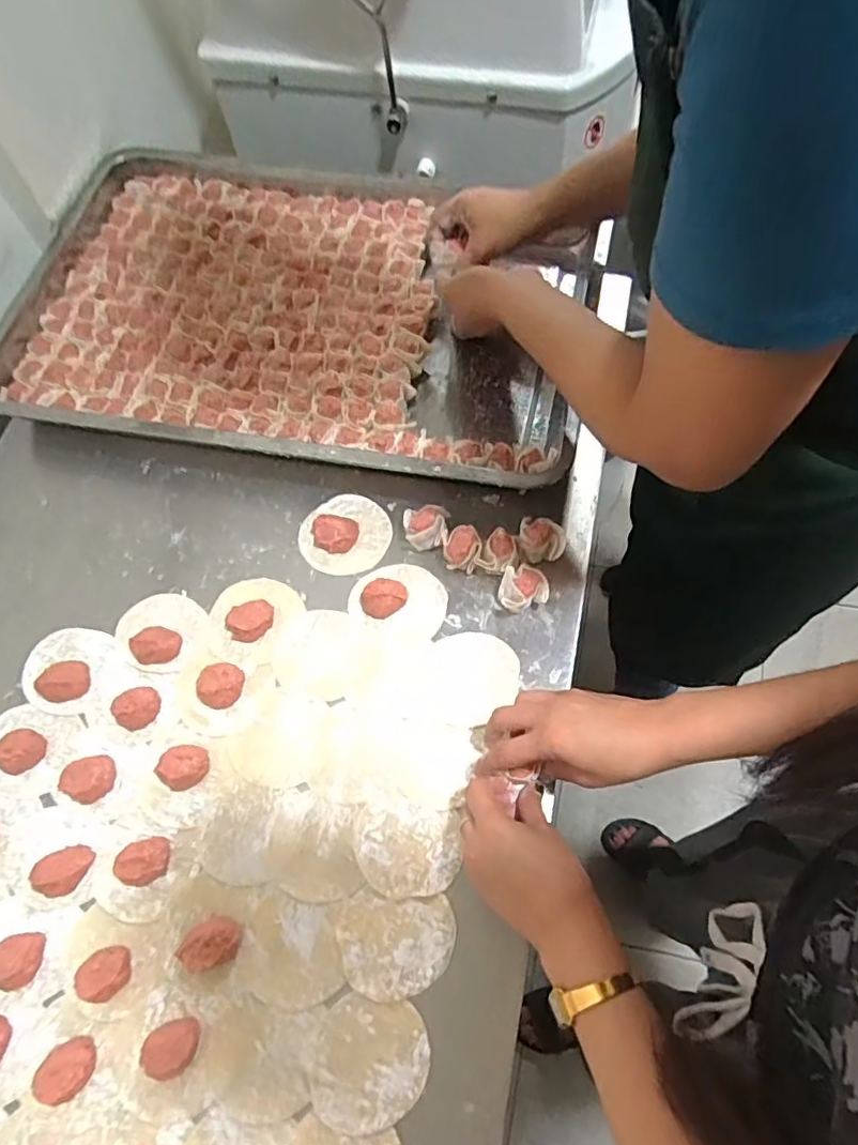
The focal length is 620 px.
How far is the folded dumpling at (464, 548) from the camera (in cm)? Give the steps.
Edges: (462, 524), (462, 572)
True size ~ 4.2 cm
Apparent size = 572 - 524 = 48 px
Distance = focal length * true size / apparent size = 620 * 4.2 / 48 = 54.2 cm
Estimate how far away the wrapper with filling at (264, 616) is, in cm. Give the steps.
Edges: (210, 615), (305, 615)
True size ~ 8.3 cm
Apparent size = 305 - 210 = 95 px
Distance = focal length * true size / apparent size = 620 * 8.3 / 95 = 54.2 cm
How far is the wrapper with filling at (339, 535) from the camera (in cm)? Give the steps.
Edges: (298, 535), (393, 535)
True size ~ 8.8 cm
Apparent size = 393 - 298 = 95 px
Distance = focal length * true size / apparent size = 620 * 8.8 / 95 = 57.4 cm
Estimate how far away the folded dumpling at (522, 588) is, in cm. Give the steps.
Edges: (497, 589), (549, 589)
True size ~ 4.5 cm
Apparent size = 549 - 497 = 52 px
Distance = focal length * true size / apparent size = 620 * 4.5 / 52 = 53.7 cm
